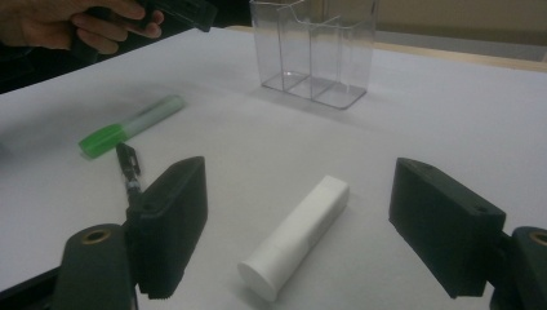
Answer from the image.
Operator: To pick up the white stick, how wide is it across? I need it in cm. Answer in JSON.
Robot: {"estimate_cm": 2.4}
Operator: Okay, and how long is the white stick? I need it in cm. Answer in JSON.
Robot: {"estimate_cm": 8.9}
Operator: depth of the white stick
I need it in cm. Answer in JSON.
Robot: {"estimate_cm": 16.1}
